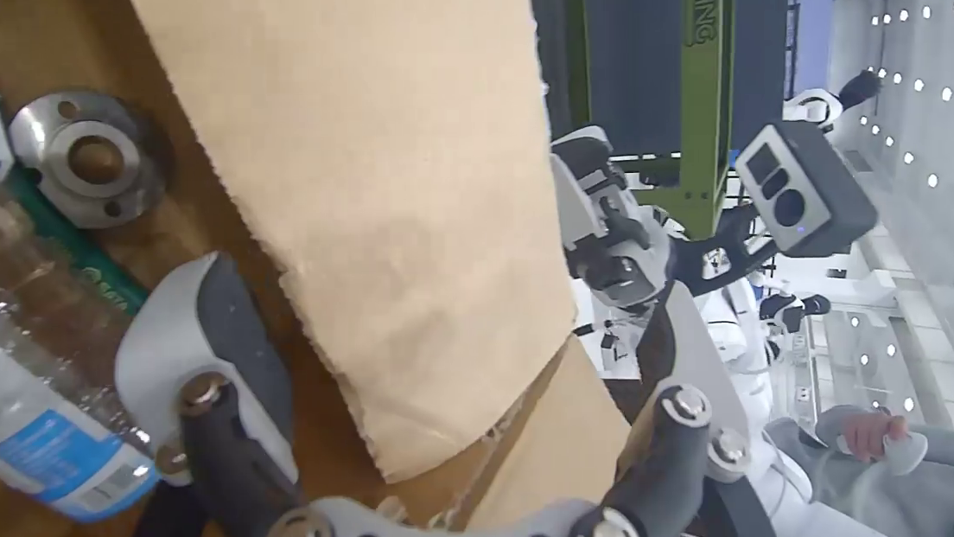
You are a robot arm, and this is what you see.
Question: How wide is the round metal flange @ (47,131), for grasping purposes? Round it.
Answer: 5 centimeters

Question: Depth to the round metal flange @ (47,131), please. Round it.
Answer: 16 centimeters

